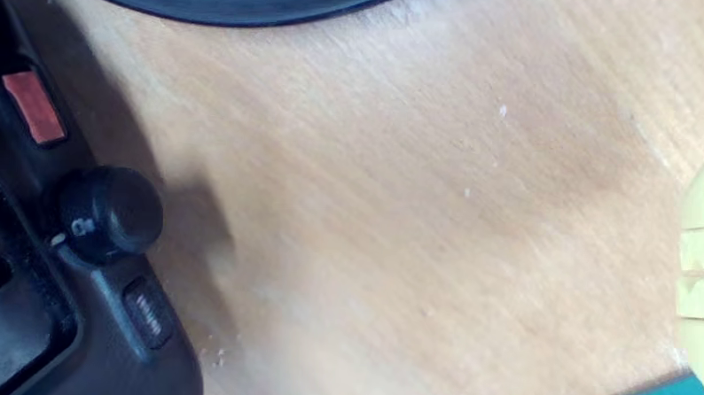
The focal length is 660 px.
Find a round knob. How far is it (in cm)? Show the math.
Pixel: (110, 211)
Opposite edges: (63, 227), (158, 198)
Apparent span = sqrt((158 - 63)**2 + (227 - 198)**2) = 99 px
Actual span ~ 3.6 cm
Distance from the camera = focal length * actual span / apparent span = 660 * 3.6 / 99 = 24.0 cm
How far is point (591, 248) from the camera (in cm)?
24.8
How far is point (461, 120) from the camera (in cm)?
24.4
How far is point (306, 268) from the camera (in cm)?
29.9
